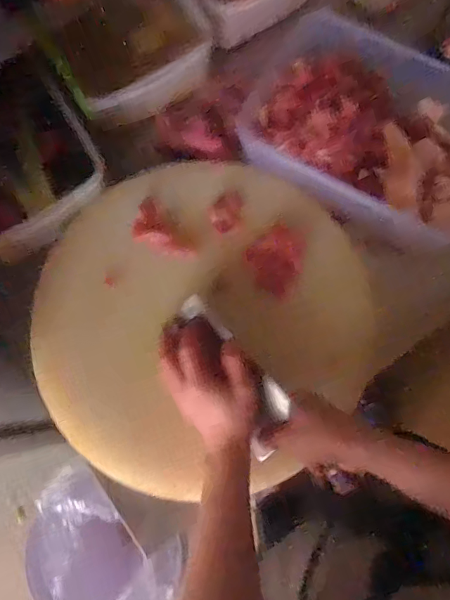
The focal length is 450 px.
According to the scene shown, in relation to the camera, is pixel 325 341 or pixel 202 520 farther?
pixel 325 341

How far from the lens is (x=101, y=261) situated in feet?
1.969

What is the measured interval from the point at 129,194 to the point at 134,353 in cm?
21.3

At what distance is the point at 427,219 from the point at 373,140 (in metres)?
0.122

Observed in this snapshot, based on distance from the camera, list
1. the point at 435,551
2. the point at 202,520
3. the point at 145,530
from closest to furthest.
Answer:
the point at 435,551, the point at 202,520, the point at 145,530

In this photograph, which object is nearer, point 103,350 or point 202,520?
point 202,520

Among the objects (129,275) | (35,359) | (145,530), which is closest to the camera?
(35,359)

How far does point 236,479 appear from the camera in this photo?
455 mm

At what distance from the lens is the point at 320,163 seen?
0.580 meters

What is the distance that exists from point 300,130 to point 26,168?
34.0cm

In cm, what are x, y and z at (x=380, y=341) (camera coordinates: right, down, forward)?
(21.0, 5.6, 60.8)

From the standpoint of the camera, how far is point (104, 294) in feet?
1.964

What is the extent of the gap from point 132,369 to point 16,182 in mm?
270

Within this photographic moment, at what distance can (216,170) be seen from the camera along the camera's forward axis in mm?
624

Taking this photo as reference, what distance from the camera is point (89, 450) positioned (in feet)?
1.782

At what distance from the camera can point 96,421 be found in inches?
21.98

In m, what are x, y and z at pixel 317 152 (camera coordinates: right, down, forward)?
(0.118, -0.190, 0.577)

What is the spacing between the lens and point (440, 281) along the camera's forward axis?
1.838 ft

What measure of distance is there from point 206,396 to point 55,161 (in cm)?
34.3

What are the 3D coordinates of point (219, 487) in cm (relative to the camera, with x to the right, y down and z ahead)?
(-0.6, 18.6, 44.7)

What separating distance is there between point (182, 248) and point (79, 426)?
10.70 inches

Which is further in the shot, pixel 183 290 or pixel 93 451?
pixel 183 290

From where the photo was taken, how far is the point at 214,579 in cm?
40.0
